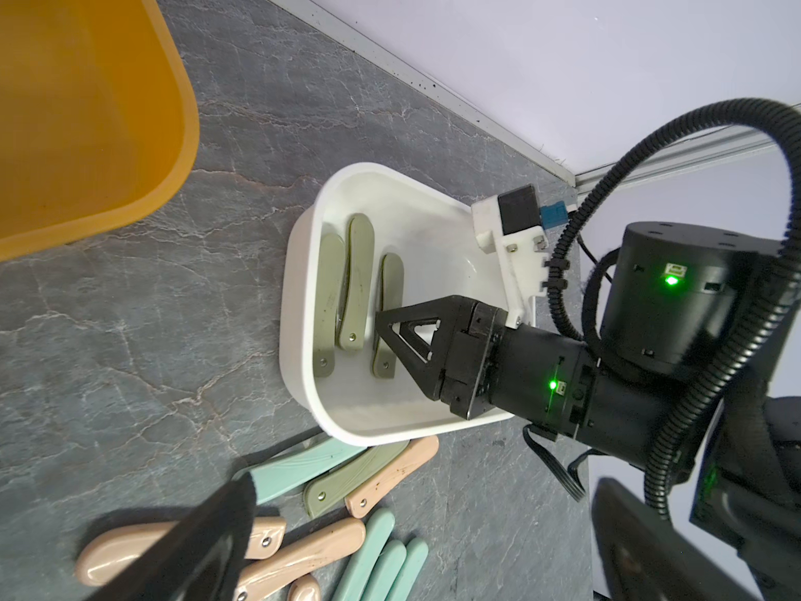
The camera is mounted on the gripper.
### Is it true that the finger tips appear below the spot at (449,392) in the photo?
yes

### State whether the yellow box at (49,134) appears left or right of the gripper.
left

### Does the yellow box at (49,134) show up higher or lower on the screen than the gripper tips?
higher

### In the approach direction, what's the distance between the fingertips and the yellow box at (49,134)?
0.120 meters

